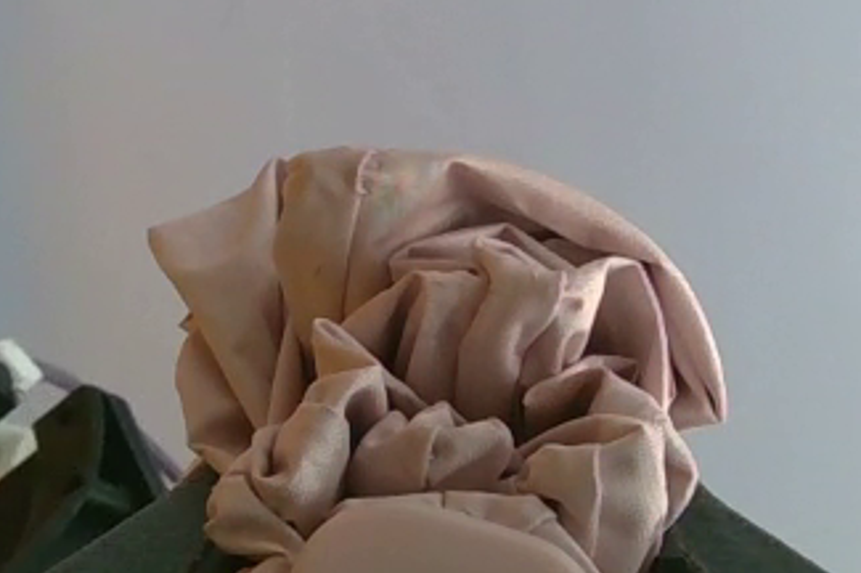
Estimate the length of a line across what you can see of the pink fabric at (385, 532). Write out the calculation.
Physical span ≈ 4.0 cm
Opposite edges: (224, 546), (681, 508)
Span in the image = √((681 − 224)² + (546 − 508)²) = 459 px
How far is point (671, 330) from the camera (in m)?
0.122
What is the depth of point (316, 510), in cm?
10.0
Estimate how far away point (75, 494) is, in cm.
31.0
